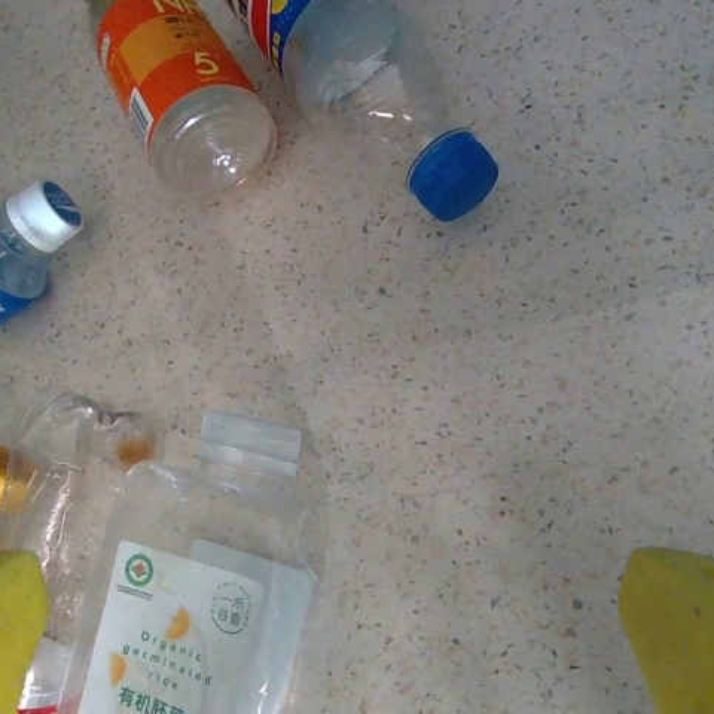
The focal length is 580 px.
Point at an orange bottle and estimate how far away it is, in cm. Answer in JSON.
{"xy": [179, 82], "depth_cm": 24.0}
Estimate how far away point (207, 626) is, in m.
0.198
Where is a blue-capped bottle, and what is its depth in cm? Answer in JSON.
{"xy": [365, 75], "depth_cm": 22.3}
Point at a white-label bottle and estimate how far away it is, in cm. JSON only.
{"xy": [194, 595], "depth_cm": 20.2}
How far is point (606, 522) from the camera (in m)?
0.211
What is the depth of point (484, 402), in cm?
23.4
